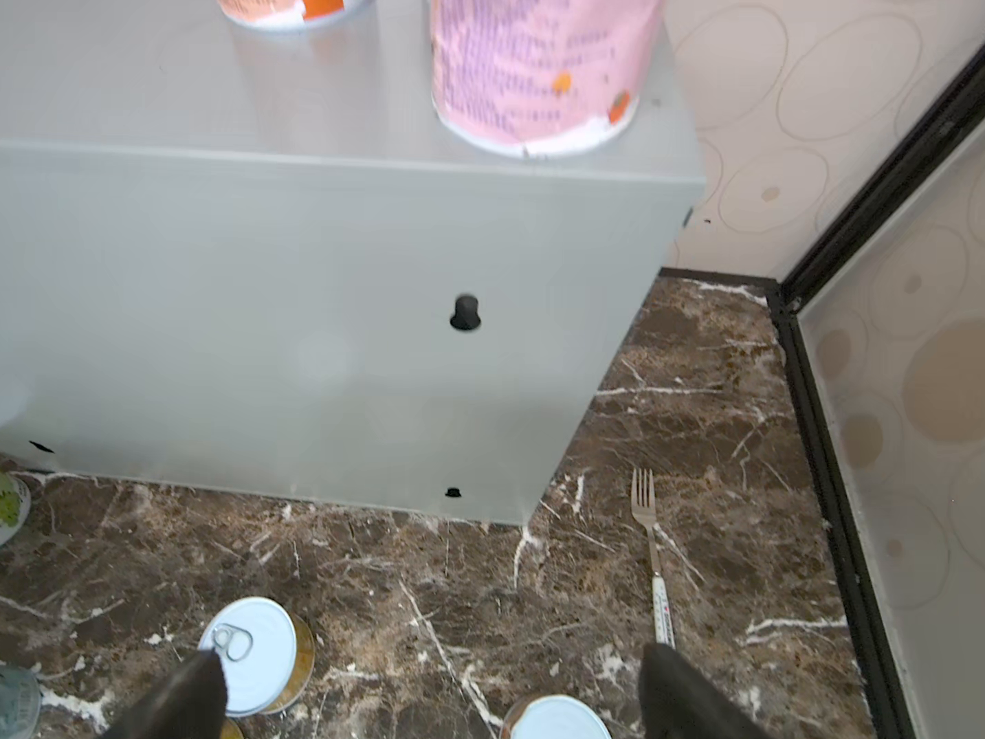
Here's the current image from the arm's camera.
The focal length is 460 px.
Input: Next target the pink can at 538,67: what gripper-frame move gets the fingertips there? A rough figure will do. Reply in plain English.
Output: To get to the pink can at 538,67: 33 mm right, 109 mm up and 96 mm forward.
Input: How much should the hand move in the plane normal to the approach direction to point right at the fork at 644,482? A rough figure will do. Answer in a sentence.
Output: Aligning the claw with the fork at 644,482 in gripper coordinates takes 220 mm right and 186 mm down.
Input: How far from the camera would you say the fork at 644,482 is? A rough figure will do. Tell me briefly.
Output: 466 mm, roughly.
